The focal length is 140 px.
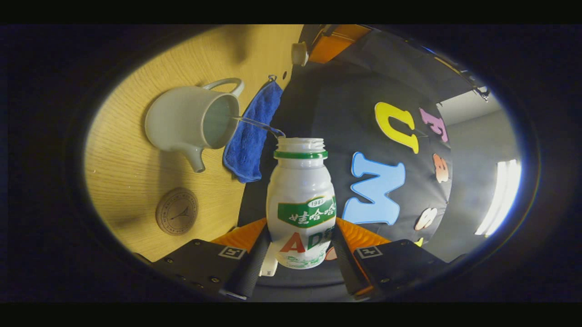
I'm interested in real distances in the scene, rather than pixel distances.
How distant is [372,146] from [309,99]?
31.6 centimetres

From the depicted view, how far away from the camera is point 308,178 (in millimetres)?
95

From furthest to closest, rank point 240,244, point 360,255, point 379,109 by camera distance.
point 379,109, point 240,244, point 360,255

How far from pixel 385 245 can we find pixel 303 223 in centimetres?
6.9

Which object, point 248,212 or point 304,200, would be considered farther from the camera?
point 248,212

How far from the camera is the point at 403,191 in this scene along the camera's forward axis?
43.2 centimetres

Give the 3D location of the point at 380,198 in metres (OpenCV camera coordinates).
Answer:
(0.358, 0.110, 0.453)

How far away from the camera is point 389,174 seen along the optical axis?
0.440m

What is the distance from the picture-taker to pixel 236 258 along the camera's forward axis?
0.060 meters

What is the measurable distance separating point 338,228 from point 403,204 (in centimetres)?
57.2

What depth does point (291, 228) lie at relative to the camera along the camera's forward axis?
3.89 inches

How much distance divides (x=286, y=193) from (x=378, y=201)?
513mm

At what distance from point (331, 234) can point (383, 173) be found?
46.2cm

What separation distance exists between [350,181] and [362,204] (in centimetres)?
11.3

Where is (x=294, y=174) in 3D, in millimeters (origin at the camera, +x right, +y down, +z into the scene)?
(2, 0, 95)

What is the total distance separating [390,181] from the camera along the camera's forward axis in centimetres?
44.3

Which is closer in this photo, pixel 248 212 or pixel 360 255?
pixel 360 255

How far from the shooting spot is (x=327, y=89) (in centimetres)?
44.5

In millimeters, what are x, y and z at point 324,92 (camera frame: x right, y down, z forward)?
(134, -379, 447)

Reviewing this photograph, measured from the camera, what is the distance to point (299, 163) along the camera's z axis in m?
0.093

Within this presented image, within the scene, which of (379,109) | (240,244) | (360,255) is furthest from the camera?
(379,109)

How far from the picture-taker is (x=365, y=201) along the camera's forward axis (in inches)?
18.08

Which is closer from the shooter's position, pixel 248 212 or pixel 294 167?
pixel 294 167
